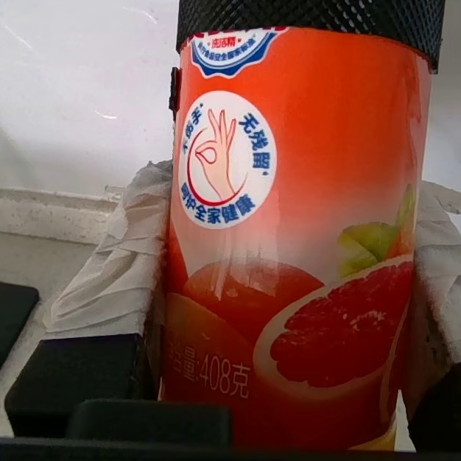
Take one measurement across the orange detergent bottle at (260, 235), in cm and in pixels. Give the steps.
Real size ≈ 5.1 cm
Endpoints: (170, 229), (413, 246)
Size in the image = √((413 − 170)² + (246 − 229)²) = 244 px
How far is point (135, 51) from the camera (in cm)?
32.4
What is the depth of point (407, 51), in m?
0.091
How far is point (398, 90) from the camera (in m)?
0.091
